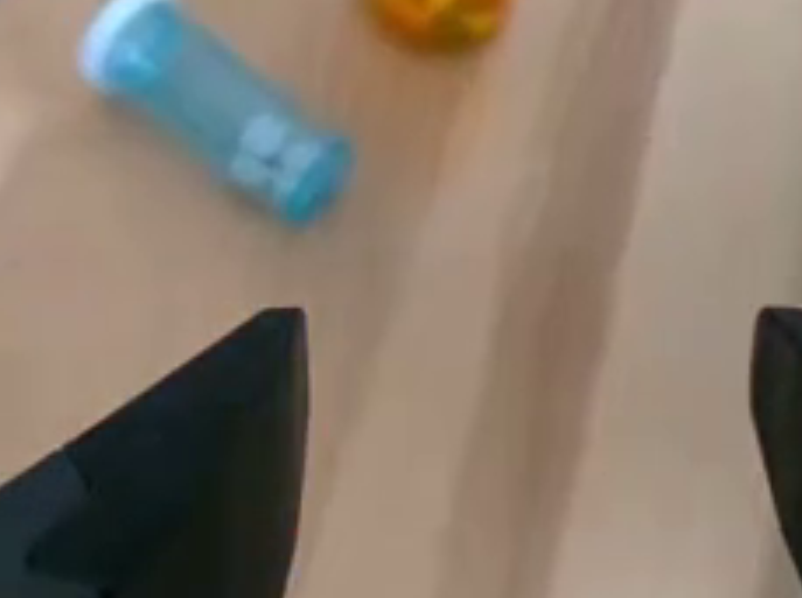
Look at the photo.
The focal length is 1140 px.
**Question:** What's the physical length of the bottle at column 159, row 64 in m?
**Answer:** 0.066 meters.

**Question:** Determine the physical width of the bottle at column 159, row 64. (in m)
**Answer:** 0.022 meters.

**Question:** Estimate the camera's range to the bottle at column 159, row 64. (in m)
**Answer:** 0.249 meters.

